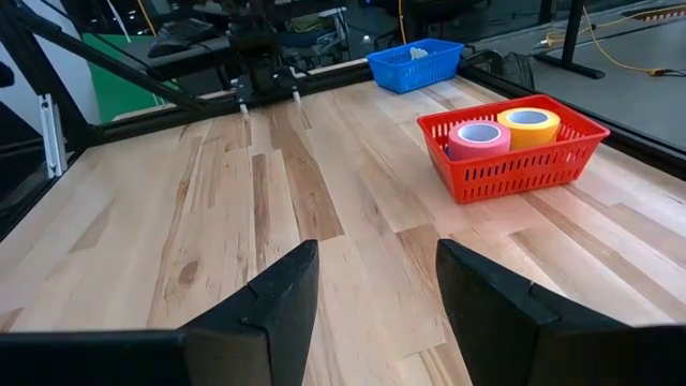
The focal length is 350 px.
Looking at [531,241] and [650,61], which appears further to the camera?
[650,61]

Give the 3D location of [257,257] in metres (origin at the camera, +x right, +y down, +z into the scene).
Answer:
(-0.086, 0.061, 0.333)

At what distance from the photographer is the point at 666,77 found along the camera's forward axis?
2.496m

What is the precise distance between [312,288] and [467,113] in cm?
36.0

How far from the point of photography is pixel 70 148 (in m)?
0.652

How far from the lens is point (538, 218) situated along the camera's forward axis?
0.317 meters

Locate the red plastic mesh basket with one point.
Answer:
(515, 171)

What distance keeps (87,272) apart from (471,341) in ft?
1.324

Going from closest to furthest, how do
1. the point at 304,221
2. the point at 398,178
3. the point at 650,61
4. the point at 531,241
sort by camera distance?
the point at 531,241, the point at 304,221, the point at 398,178, the point at 650,61

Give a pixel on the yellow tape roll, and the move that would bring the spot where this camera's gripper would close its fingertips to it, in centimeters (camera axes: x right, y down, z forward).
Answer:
(530, 121), offset (18.2, -9.5, 25.6)

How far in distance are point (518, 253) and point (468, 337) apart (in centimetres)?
23.0

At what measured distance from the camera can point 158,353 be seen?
0.036m

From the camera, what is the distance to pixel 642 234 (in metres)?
0.282

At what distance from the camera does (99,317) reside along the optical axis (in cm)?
30.2

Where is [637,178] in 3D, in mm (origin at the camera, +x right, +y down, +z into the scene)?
(286, -15, 341)

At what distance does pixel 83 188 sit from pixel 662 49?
4.116m

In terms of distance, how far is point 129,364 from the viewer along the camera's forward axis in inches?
1.45

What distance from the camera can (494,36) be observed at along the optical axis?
160.14 inches

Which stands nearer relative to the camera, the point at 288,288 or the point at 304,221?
the point at 288,288
